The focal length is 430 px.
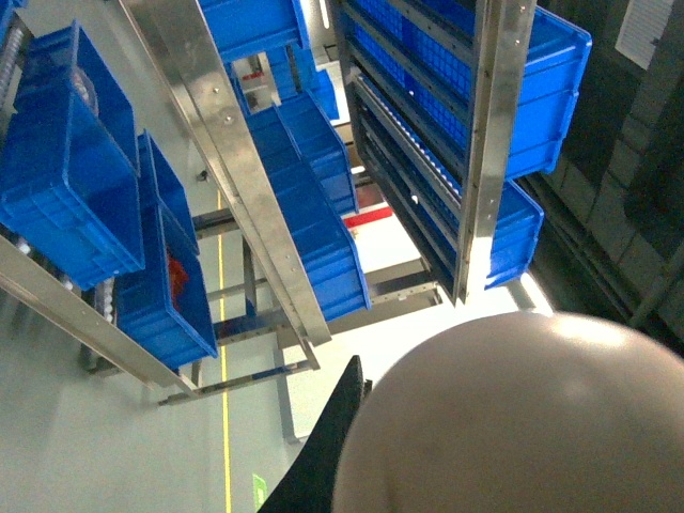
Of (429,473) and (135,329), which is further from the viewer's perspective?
(135,329)

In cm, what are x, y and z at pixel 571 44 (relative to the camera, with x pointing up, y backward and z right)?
(43.3, -83.2, 42.9)

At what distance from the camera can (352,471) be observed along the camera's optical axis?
0.222ft

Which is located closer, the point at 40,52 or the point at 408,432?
the point at 408,432

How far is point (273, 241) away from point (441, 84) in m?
0.56

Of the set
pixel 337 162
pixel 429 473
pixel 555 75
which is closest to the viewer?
pixel 429 473

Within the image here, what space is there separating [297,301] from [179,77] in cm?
68.4

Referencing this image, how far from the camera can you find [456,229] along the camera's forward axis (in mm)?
1346

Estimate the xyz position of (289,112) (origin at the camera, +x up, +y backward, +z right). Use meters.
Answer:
(0.619, -1.738, -0.256)

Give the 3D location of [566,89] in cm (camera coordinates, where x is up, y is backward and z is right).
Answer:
(38.0, -91.8, 46.4)

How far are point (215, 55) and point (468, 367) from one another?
0.72 metres

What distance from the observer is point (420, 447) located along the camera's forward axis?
64mm

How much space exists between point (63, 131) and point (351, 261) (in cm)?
75.6

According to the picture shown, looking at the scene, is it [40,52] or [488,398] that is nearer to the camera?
[488,398]

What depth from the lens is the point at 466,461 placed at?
60mm

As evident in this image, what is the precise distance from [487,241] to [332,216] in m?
0.44

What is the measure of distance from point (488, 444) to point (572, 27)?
0.99 metres

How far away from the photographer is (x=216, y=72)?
2.221 feet

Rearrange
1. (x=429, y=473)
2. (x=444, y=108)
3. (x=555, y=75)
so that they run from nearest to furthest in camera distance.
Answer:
(x=429, y=473) < (x=555, y=75) < (x=444, y=108)

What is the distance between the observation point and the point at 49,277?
938 mm

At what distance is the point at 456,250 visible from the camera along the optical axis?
1337mm

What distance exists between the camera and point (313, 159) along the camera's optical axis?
1.50 m

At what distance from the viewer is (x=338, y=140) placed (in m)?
1.45
